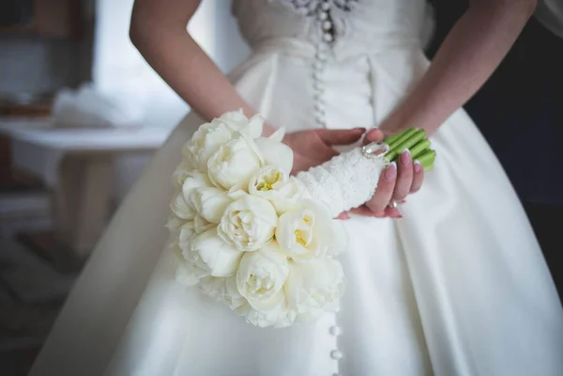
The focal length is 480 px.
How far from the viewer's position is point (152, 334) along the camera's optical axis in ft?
1.93

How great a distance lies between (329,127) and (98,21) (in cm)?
438

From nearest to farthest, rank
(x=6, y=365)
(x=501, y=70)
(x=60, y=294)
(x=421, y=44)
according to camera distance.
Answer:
(x=421, y=44) < (x=501, y=70) < (x=6, y=365) < (x=60, y=294)

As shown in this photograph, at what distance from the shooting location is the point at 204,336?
609 millimetres

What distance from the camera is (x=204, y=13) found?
334 centimetres

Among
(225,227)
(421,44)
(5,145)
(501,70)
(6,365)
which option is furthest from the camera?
(5,145)

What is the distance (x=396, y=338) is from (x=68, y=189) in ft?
8.05

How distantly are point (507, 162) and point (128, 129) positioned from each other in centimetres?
244

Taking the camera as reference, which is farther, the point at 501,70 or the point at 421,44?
the point at 501,70

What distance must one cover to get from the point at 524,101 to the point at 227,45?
2617 mm

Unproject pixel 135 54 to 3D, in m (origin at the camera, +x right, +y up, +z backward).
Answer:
(-1.25, 1.14, -4.14)

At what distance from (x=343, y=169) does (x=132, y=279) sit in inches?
14.5

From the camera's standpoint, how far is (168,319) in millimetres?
597

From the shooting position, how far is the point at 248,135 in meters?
0.54

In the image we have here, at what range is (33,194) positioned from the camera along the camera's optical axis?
4145 mm

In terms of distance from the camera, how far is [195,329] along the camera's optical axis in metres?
0.61

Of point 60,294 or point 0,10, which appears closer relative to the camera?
point 60,294

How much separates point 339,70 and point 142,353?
47cm

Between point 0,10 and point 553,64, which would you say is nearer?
point 553,64

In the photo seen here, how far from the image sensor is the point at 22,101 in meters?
4.43

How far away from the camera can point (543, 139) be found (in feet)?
2.92

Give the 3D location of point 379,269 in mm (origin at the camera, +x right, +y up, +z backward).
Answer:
(128, -106, -631)

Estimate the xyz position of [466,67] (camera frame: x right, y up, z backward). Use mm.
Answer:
(259, 169, -675)
